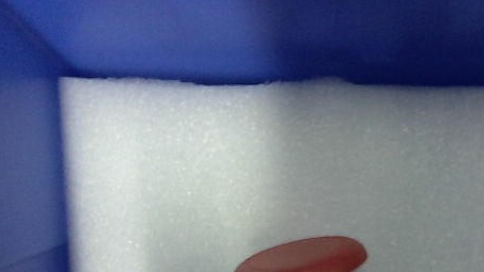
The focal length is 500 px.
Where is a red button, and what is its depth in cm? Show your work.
Location: (289, 269)
Opposite edges: (235, 271), (355, 268)
Apparent span = √((355 − 235)² + (271 − 268)²) = 120 px
Actual span ≈ 3.5 cm
Distance = focal length × actual span / apparent span = 500 × 3.5 / 120 = 14.6 cm
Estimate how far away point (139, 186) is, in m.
0.159
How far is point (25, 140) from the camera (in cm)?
13.8
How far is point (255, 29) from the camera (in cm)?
13.8
